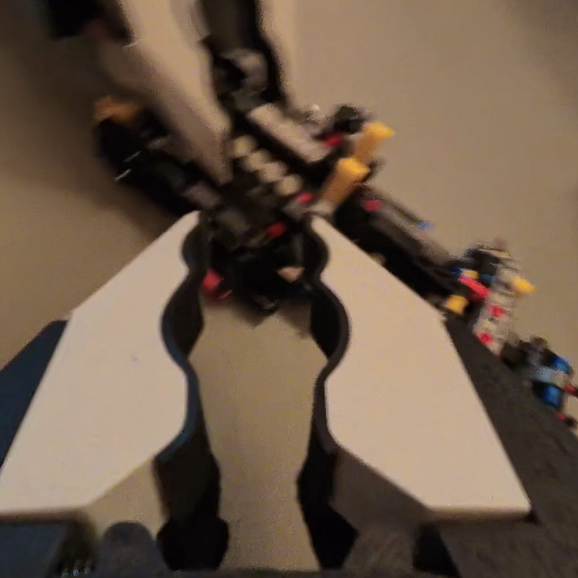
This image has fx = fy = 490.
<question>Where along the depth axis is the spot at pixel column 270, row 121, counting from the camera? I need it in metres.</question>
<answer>Around 0.193 m.</answer>
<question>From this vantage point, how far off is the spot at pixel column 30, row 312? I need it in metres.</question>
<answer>Around 0.186 m.</answer>
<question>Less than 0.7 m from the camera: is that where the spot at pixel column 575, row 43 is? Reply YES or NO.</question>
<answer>YES.</answer>
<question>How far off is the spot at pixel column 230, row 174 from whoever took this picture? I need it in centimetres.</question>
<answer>Around 20.0 cm.</answer>
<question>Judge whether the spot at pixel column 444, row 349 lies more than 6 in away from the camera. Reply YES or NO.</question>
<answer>NO.</answer>
